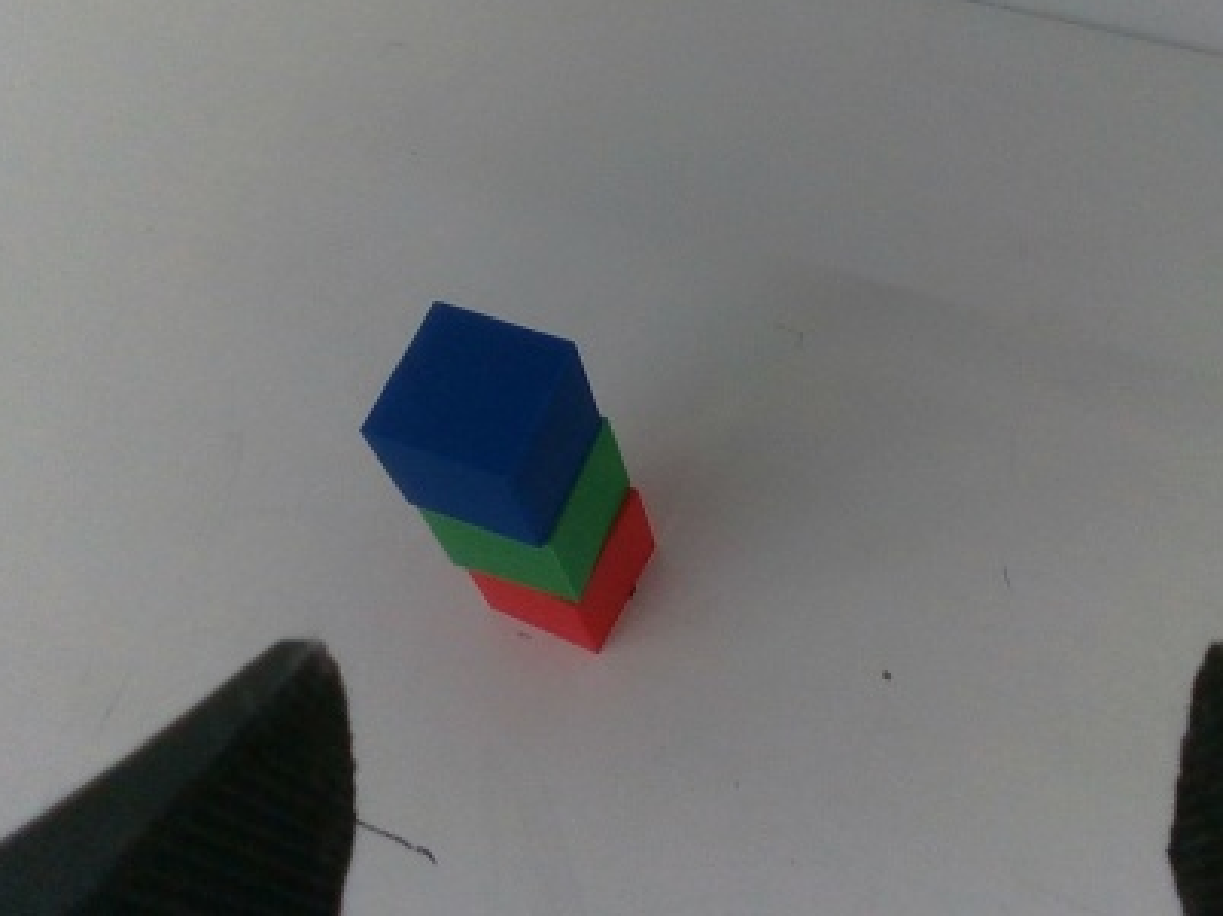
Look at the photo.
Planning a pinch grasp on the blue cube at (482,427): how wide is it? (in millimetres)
That'd be about 65 millimetres.

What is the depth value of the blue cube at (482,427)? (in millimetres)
409 millimetres or so.

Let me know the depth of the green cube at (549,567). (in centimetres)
About 45.6 centimetres.

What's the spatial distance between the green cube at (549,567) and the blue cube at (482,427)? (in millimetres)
It's about 69 millimetres.

